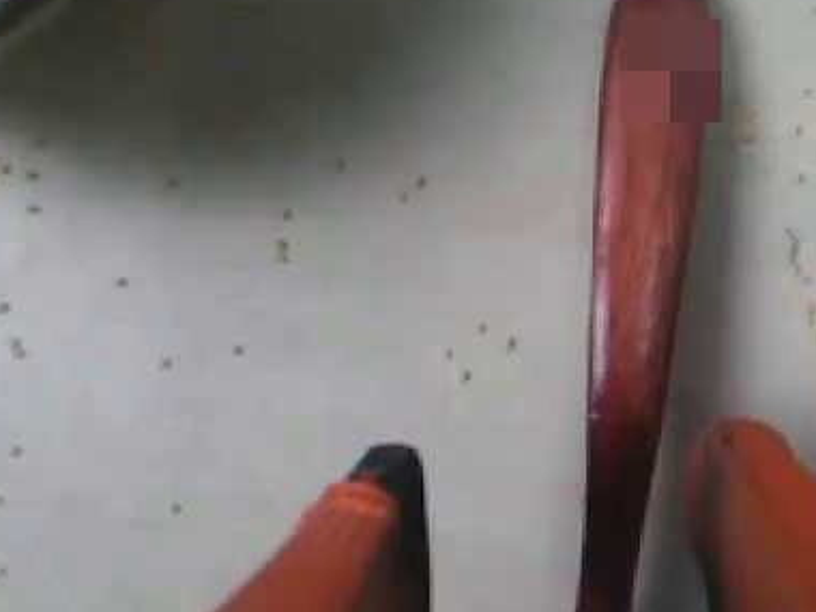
(1) my fingertips and the handle near [660, 82], less than 10 cm apart? Answer yes or no.
Solution: Yes
